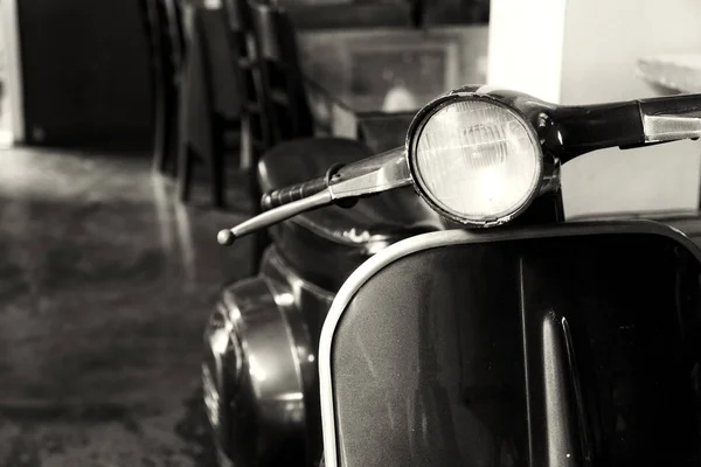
measured distance the chrome headlight rim at <418, 132> to the headlight housing at <474, 159> (cm) = 7
range to the headlight housing (cm) = 181
the chrome headlight rim width (real) (cm) = 14
the headlight housing width, estimated (cm) = 14
